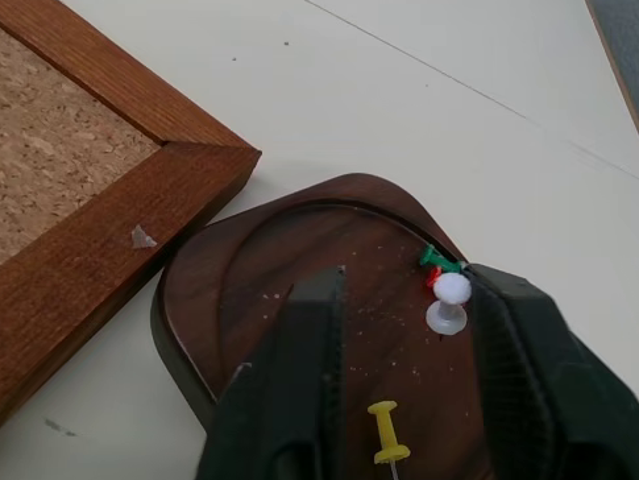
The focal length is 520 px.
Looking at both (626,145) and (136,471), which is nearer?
(136,471)

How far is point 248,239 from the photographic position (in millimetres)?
131

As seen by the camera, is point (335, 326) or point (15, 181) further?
point (15, 181)

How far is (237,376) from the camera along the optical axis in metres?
0.069

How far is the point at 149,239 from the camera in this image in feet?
0.381

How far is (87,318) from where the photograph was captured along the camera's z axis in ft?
0.337

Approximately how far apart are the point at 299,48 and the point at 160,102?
8.1 centimetres

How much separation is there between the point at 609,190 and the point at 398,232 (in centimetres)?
16.4

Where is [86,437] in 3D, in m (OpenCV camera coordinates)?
(-0.044, 0.037, 0.099)

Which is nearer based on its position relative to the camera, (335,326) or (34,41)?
(335,326)

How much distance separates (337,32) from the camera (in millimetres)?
223

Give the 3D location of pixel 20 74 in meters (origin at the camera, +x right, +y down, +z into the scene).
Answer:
(-0.073, -0.041, 0.129)

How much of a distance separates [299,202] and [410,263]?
0.040 metres

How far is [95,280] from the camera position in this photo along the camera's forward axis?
0.348 ft

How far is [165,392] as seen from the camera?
0.112 meters

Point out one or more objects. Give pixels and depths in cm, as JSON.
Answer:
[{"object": "yellow pushpin", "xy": [390, 438], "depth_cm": 11.4}]

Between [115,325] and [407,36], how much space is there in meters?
0.199

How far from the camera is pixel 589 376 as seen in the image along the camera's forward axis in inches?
2.44
